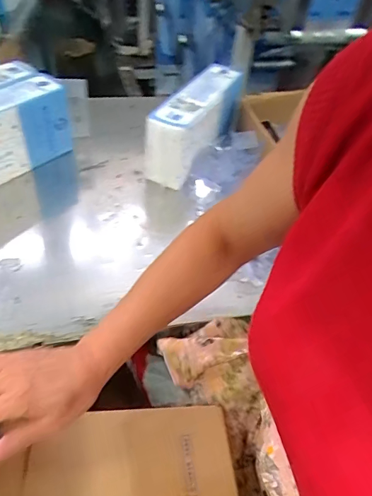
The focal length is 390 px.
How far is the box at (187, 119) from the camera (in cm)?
91.6
